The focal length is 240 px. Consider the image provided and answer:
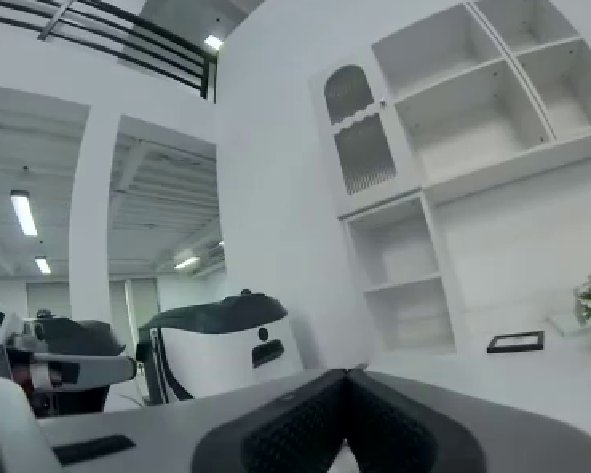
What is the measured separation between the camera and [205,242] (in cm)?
504.4

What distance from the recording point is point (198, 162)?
2.628 meters

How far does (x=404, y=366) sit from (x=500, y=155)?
0.810 meters

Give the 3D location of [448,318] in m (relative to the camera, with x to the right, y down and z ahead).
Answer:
(0.552, 0.306, 0.738)

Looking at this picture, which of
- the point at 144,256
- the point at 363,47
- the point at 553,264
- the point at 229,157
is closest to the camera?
the point at 553,264

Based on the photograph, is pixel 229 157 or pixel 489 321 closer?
pixel 489 321

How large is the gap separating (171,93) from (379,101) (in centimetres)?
192.5

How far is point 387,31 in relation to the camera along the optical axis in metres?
1.000

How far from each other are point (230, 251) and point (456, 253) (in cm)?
143.6

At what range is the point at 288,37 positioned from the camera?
1549 millimetres

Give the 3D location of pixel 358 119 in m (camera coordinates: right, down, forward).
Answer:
(0.207, -0.418, 0.786)

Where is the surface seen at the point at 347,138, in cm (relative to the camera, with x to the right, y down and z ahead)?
(17.4, -35.2, 81.3)

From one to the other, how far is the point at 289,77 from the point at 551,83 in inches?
56.61

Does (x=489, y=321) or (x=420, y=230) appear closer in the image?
(x=489, y=321)

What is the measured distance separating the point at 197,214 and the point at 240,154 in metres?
2.516

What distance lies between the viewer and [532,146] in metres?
0.515

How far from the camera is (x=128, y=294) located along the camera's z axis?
5992mm

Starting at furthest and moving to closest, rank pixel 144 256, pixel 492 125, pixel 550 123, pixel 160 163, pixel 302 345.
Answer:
pixel 144 256, pixel 160 163, pixel 302 345, pixel 492 125, pixel 550 123

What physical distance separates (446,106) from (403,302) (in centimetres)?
77.7

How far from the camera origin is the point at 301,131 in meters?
1.334

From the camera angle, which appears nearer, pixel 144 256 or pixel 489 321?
pixel 489 321

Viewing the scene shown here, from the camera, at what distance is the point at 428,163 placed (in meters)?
0.838

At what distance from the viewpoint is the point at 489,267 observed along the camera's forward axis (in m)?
0.658
